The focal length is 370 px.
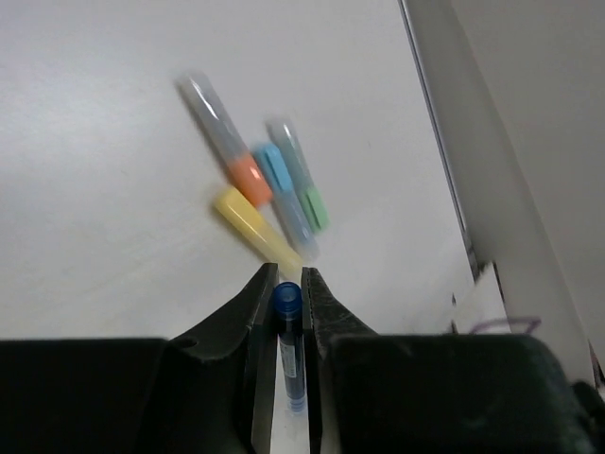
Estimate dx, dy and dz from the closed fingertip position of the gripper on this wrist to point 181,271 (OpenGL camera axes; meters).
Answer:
(-0.088, -0.014, -0.131)

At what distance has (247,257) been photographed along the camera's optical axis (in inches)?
12.73

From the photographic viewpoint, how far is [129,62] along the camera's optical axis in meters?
0.264

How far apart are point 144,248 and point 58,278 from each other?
0.055m

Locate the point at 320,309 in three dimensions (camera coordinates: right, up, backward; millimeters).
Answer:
(4, -20, -95)

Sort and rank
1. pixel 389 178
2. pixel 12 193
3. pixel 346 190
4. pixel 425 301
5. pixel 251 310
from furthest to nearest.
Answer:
pixel 425 301, pixel 389 178, pixel 346 190, pixel 12 193, pixel 251 310

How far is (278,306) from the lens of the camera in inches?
4.42

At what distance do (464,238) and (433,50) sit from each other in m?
0.324

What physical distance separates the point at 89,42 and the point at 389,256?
1.234ft

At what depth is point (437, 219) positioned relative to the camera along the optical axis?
0.572 metres

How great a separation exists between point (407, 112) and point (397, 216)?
15.8 cm

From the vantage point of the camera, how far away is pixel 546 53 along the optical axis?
523 millimetres

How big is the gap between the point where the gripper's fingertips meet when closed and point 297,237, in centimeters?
20.3

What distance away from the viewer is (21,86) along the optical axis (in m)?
0.219

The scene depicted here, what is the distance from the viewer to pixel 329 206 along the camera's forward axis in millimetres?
400

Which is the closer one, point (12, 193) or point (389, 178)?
point (12, 193)

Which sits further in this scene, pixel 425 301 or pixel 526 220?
pixel 526 220

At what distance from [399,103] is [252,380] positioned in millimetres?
517

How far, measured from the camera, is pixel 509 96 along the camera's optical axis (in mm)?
573

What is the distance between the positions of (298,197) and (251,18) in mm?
172

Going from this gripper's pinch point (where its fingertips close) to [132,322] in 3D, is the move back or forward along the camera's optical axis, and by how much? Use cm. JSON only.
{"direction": "forward", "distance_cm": 10.5}

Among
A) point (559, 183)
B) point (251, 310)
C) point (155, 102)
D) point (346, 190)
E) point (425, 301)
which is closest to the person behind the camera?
point (251, 310)

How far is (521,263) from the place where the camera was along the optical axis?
0.675 metres

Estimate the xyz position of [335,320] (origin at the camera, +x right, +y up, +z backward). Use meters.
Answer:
(0.007, -0.021, -0.088)

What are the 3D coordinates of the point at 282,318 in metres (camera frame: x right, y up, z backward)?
(-0.007, -0.027, -0.115)

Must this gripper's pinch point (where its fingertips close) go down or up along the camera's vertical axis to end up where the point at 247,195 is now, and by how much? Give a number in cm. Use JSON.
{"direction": "up", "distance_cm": 4.7}

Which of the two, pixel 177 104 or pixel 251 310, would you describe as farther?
pixel 177 104
